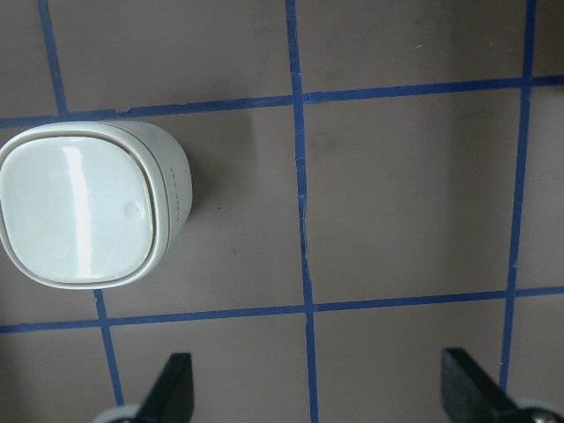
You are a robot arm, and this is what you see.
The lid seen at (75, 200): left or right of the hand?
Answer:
Left, judging by the image.
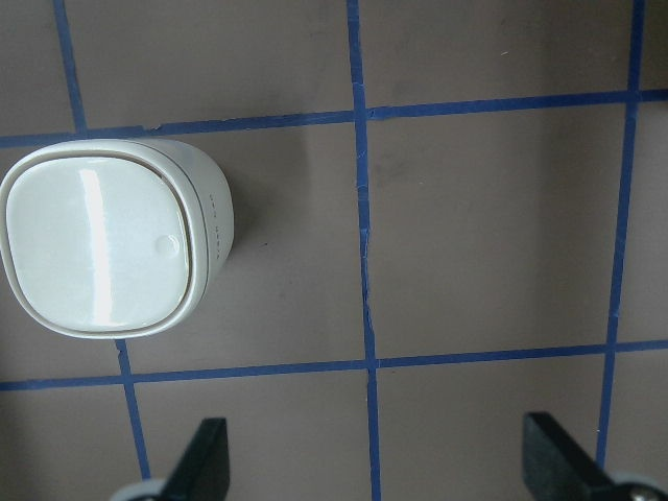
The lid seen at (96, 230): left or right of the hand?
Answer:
Left, judging by the image.
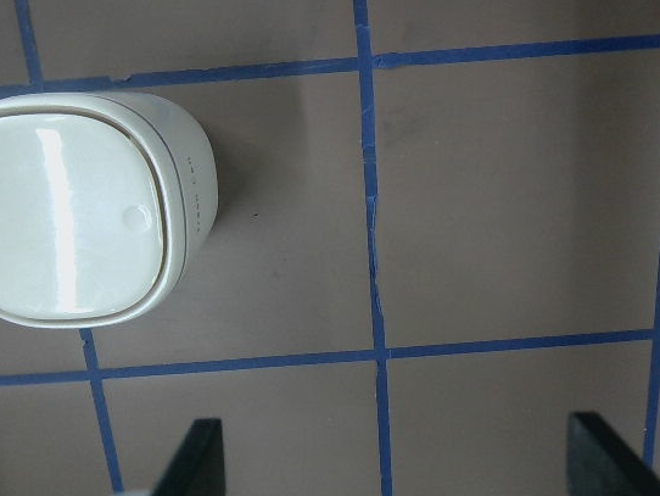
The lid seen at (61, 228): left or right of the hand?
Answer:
Left, judging by the image.
